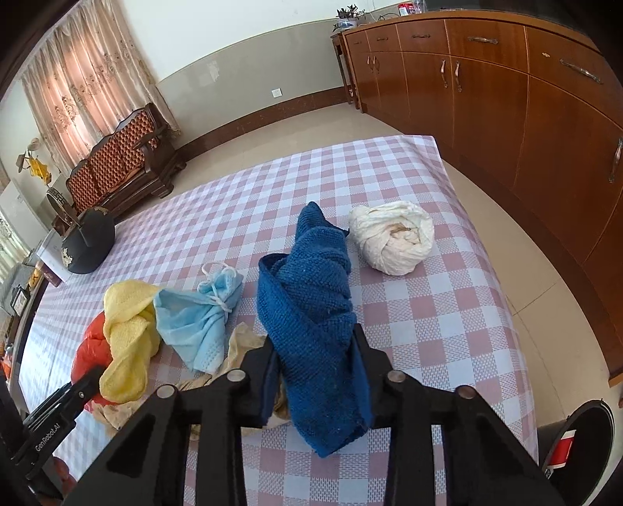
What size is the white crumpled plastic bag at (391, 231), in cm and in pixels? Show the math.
Real size ~ 4.5 cm
Endpoints: (388, 202), (398, 276)
Apparent size = sqrt((398 - 388)**2 + (276 - 202)**2) = 75 px
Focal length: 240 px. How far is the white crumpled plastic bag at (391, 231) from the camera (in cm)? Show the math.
Depth = focal length * real size / apparent size = 240 * 4.5 / 75 = 14.4 cm
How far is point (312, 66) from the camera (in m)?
1.696
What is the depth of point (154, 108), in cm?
154.6
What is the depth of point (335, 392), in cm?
9.2
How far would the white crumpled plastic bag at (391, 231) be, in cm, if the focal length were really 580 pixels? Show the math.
Depth = focal length * real size / apparent size = 580 * 4.5 / 75 = 34.8 cm
